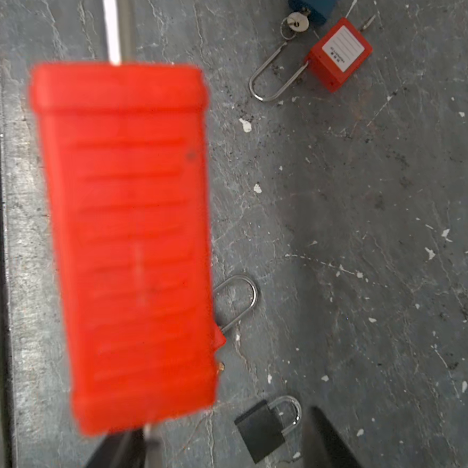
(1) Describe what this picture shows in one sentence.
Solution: A large, blurry red object with ridges is close to the camera, above a worn grey surface where red, black and blue padlocks lie.
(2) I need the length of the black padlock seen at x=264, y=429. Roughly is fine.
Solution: about 2 inches
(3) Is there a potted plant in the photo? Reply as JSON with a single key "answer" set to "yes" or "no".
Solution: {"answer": "no"}
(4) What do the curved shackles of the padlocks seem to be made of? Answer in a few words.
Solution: Shiny metal
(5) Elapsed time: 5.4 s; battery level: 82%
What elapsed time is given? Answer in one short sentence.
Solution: The elapsed time is 5.4 s.
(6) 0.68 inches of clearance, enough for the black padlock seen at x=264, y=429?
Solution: no
